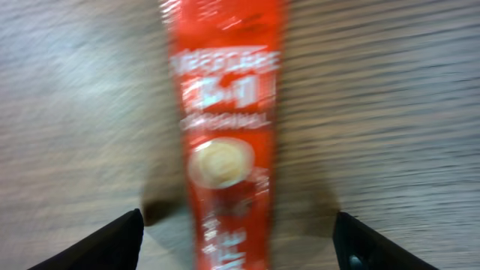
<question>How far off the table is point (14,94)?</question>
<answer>It's 0.000 meters up.</answer>
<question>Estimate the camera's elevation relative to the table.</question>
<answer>It's 0.086 meters up.</answer>
